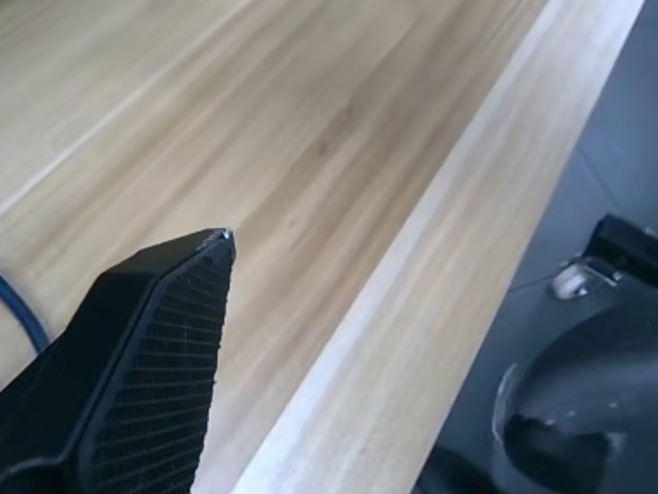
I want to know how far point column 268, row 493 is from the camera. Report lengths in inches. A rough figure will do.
10 inches

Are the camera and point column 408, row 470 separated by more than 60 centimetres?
nope

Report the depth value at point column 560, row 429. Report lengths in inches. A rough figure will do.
20 inches

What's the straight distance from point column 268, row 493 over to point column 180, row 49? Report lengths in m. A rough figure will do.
0.21 metres

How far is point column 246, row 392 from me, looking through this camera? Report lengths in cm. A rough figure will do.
26 centimetres

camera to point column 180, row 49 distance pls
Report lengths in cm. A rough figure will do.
34 centimetres

